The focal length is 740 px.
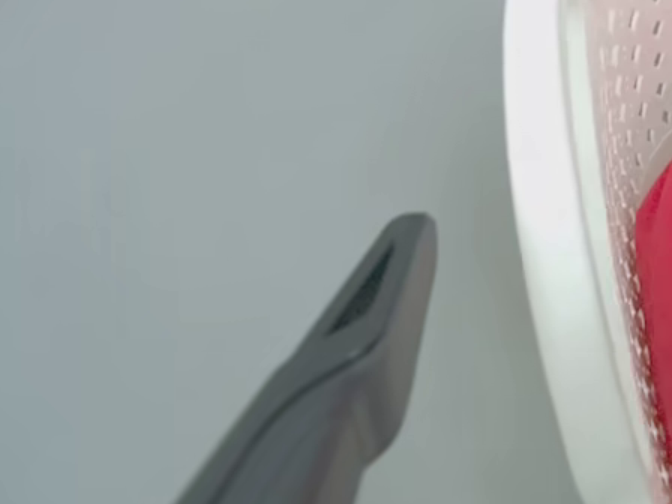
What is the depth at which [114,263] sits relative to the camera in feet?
1.008

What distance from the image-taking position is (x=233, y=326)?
28.1 cm

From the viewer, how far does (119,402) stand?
28.6 cm

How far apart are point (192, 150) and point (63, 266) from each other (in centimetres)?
6.3

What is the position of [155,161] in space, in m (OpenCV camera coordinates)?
(-0.068, -0.037, 0.316)

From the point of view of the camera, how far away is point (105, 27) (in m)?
0.343

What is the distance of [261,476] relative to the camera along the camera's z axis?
2.92 inches

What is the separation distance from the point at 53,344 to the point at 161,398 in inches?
1.97

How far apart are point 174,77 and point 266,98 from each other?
43 mm

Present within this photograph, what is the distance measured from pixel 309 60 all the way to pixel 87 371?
14.0 cm

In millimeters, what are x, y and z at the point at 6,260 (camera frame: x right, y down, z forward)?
(-120, 2, 321)

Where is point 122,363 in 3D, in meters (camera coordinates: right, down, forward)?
(-0.072, 0.038, 0.291)

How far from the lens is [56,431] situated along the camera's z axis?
0.953ft

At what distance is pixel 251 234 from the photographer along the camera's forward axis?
11.45 inches

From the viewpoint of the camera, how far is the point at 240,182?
29.9cm

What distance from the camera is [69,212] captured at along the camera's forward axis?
1.053ft
